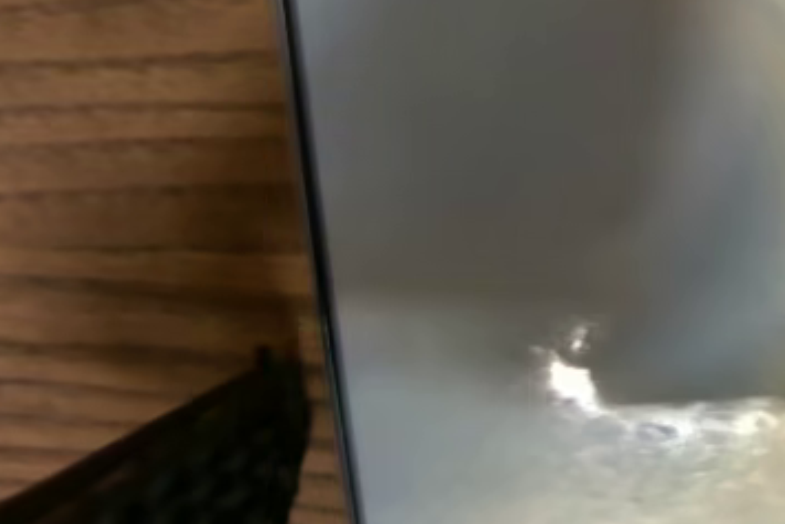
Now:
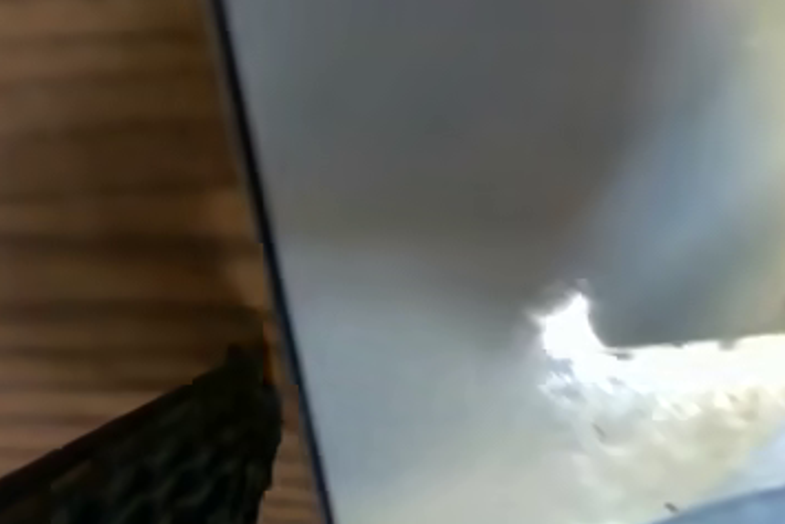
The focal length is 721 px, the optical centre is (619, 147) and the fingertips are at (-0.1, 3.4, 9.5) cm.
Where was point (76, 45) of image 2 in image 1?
[181, 112]
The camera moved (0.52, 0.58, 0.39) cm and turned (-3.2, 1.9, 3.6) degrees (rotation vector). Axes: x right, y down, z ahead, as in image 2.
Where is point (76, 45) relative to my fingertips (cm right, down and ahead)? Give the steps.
In image 1: (181, 112)
Lens distortion: small
Corrected for the turn = (181, 112) rotated by (3.2, -1.9, -3.6) degrees = (143, 99)
Shift in x = 143 - 76 = 67 px
Pixels from centre = 143 - 619 = -476 px
Depth = (focal length * move right - pixels from centre * move ahead) / shift = (721 * 0.52 - (-476) * 0.39) / 67 = (374.92 - (-185.64)) / 67 = 560.56 / 67 = 8.4 cm
Right of the camera = (x - centre x) * depth / focal length = (76 - 619) * 8.4 / 721 = -6.3 cm
Down from the camera = (y - centre y) * depth / focal length = (45 - 147) * 8.4 / 721 = -1.2 cm
Offset = (right, down, depth) - fingertips = (-6.3, -1.2, 8.4) - (-0.1, 3.4, 9.5) = (-6.2, -4.6, -1.1) cm
Between the fingers? no
